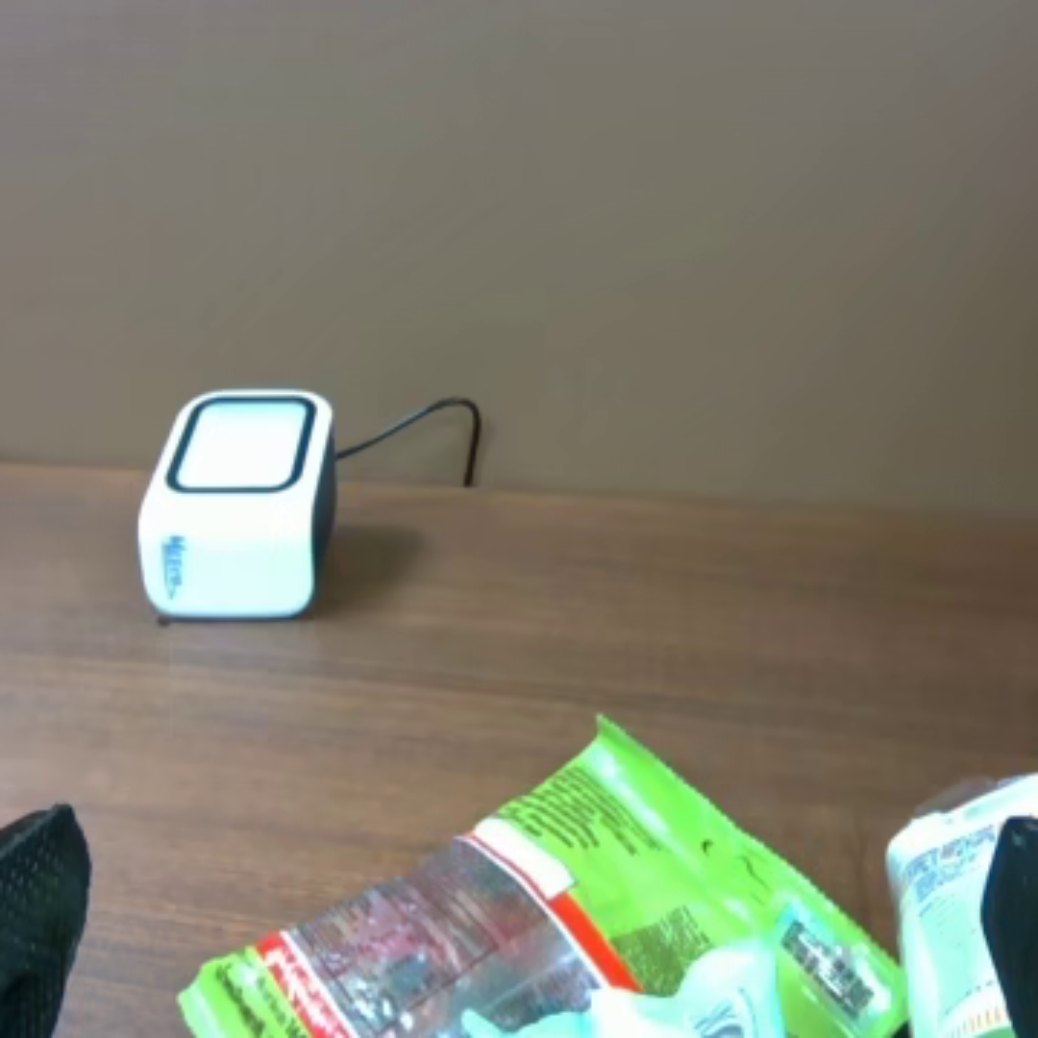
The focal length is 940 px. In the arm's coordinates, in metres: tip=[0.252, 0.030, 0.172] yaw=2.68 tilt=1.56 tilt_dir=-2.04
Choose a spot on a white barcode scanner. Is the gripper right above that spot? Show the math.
White barcode scanner: at (234, 529)
Spot straight below the gripper: below the picture
Gap right in the picture ≈ -0.154 m
Gap up in the picture ≈ 0.355 m
Picture right, in the arm's axes = (cos(yaw), sin(yaw)) = (cos(2.68), sin(2.68)) = (-0.895, 0.445)
Picture up, in the arm's axes = (-sin(yaw), cos(yaw)) = (-0.445, -0.895)
Move = gap right · picture right + gap up · picture up = -0.154 · (-0.895, 0.445) + 0.355 · (-0.445, -0.895) = (-0.020, -0.386) m
Goal = tip + move = (0.252, 0.030) + (-0.020, -0.386) = (0.232, -0.356) m
Length of the move = √((-0.020)² + (-0.386)²) = 0.387 m
Lined up (within 0.02 m)? 0.387 ≥ 0.02, so no
